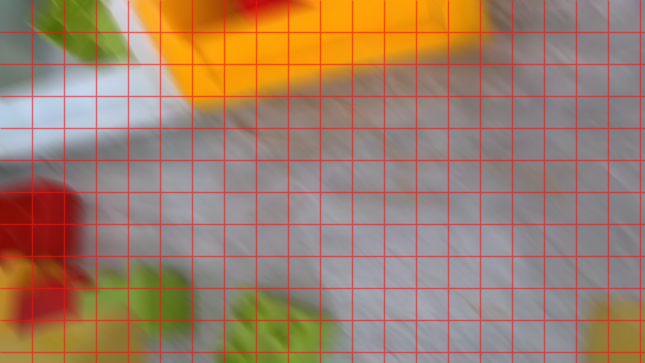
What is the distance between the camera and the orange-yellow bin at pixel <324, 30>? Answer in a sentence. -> The distance from the camera to the orange-yellow bin at pixel <324, 30> is 22.0 centimetres.
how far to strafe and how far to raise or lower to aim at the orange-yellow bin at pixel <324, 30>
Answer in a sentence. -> To aim the arm at the orange-yellow bin at pixel <324, 30>, jog it 1.2 centimetres to the left and 0.1 centimetres up.
